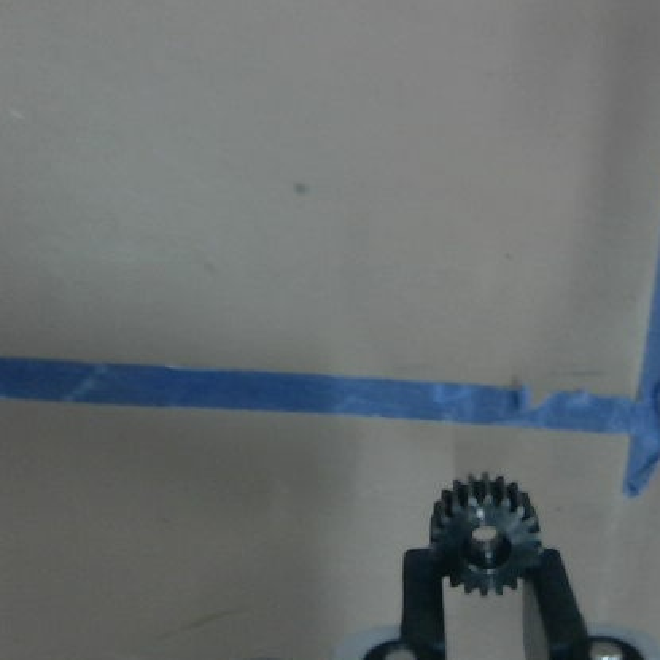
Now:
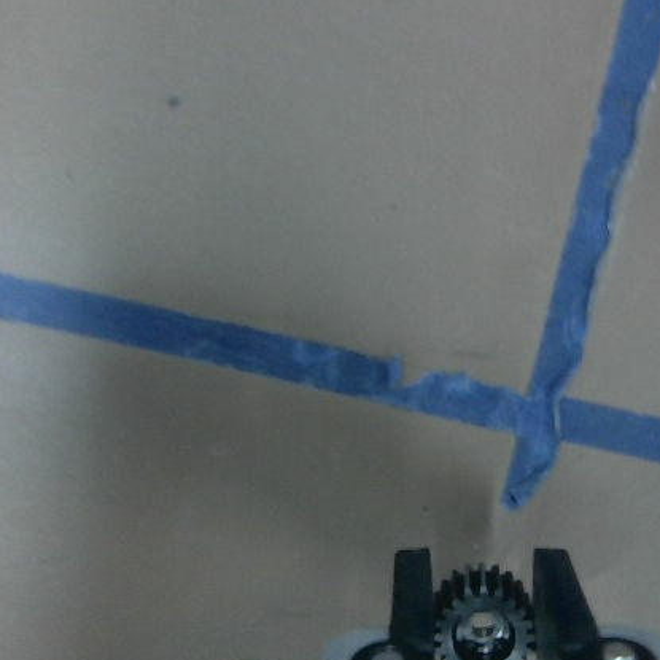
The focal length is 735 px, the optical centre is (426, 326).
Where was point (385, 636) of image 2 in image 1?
on the gripper
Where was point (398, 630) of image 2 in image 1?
on the gripper
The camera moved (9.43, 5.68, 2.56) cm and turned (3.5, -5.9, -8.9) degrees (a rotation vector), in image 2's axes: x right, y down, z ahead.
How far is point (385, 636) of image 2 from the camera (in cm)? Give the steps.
Same point in image 1: it moves with the camera, so can't triangulate
Depth ≈ 12.1 cm
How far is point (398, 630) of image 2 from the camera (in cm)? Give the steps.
Same point in image 1: it moves with the camera, so can't triangulate
Depth ≈ 12.4 cm
